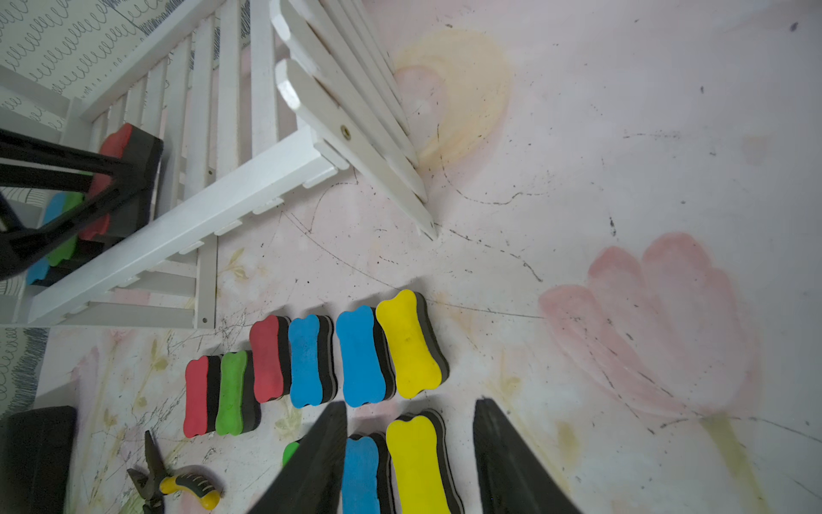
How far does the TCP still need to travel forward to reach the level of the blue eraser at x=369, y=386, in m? 0.094m
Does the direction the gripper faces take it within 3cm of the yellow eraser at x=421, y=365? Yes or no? no
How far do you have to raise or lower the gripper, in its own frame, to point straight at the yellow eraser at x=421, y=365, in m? down: 0.075m
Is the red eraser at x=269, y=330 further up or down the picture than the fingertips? up
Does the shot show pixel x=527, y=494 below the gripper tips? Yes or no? yes
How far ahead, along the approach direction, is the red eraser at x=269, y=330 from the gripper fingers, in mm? 155mm
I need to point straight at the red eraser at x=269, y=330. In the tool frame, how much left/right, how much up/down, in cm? left: 13.5cm / down: 10.1cm
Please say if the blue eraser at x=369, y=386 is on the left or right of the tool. left
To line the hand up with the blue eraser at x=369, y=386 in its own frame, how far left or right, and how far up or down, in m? left: 0.030m / down: 0.100m
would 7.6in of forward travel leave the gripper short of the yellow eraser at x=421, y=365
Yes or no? no
